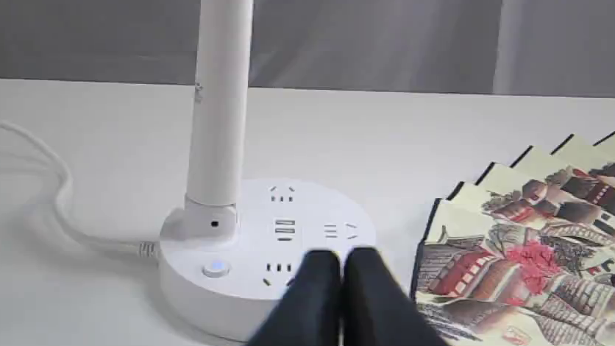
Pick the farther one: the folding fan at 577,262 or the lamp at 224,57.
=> The folding fan
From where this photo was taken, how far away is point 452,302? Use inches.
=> 16.8 inches
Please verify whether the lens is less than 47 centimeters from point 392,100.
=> No
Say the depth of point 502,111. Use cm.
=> 72.6 centimeters
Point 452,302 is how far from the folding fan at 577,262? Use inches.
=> 4.4 inches
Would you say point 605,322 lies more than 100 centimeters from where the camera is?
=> No
